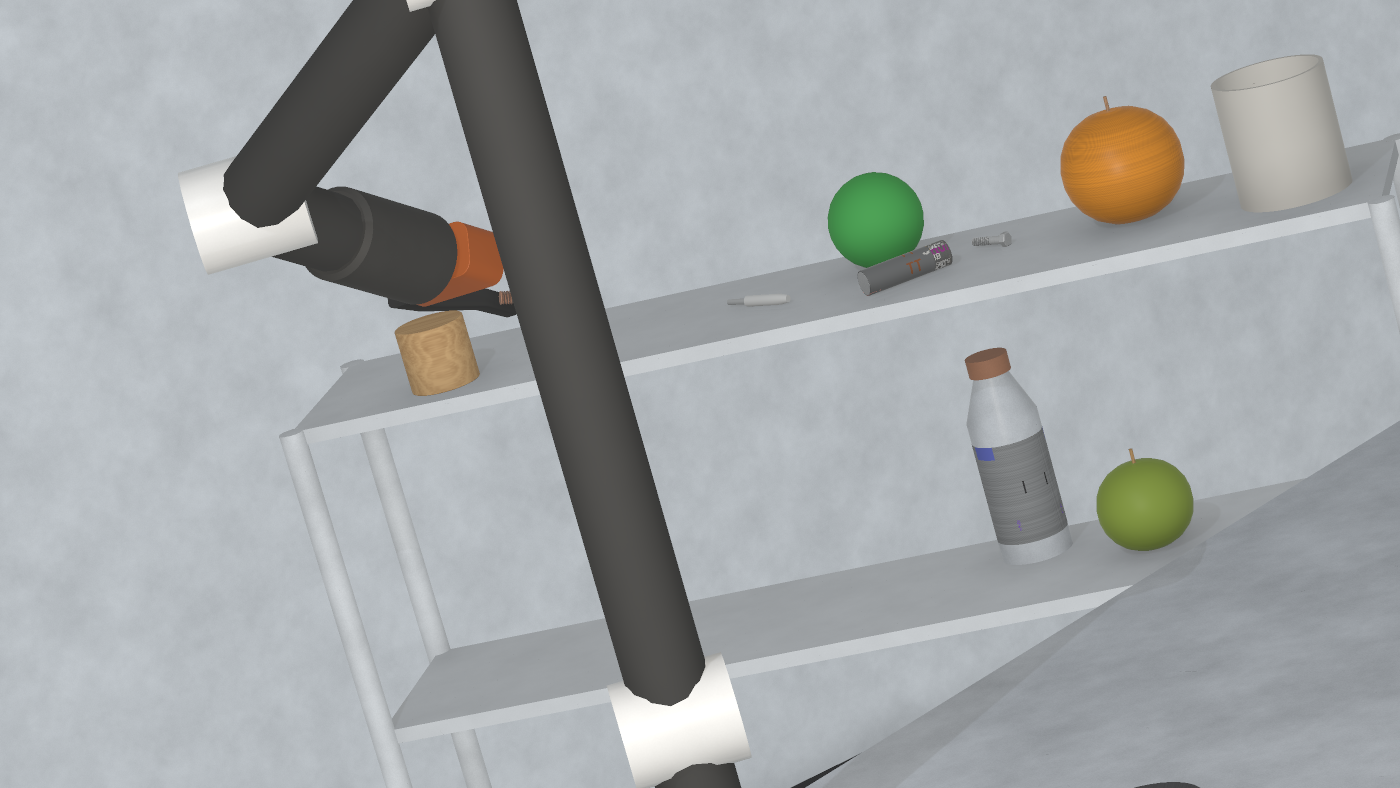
How far are the surface at x=733, y=730 and the surface at x=539, y=345 from each other, in cm? Answer in a sentence.
Going straight from the surface at x=733, y=730 to the surface at x=539, y=345 covers 22 centimeters.
From this vantage point, how far off is the surface at x=645, y=763, in cm? Answer in a sentence.
In camera coordinates, the surface at x=645, y=763 has a depth of 247 centimeters.
Give me the depth of the surface at x=733, y=730. Report lengths in cm. Answer in a sentence.
The camera is separated from the surface at x=733, y=730 by 247 centimeters.
How far into the scene is the surface at x=634, y=740, counting from the camera, in cm? Answer in a sentence.
From the look of it, the surface at x=634, y=740 is 247 centimeters from the camera.
